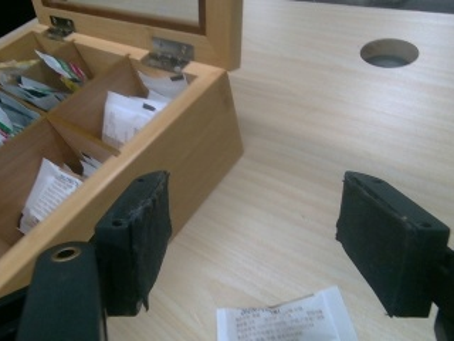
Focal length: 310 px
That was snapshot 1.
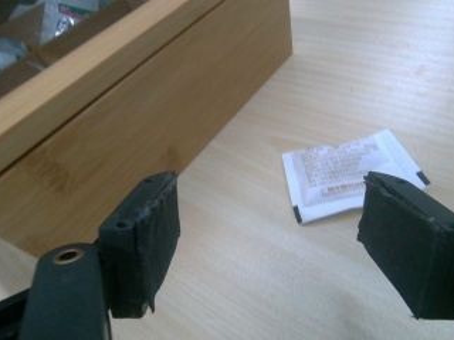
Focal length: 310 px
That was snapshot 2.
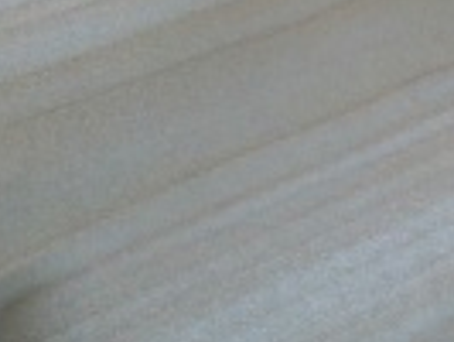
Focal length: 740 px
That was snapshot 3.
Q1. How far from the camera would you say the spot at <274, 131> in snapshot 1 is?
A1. ~248 mm.

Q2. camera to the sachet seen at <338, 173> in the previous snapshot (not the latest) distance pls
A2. ~169 mm.

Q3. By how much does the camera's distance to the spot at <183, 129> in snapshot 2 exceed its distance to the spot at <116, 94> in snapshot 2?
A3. ~43 mm.

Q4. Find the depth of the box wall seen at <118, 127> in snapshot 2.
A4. ~153 mm.

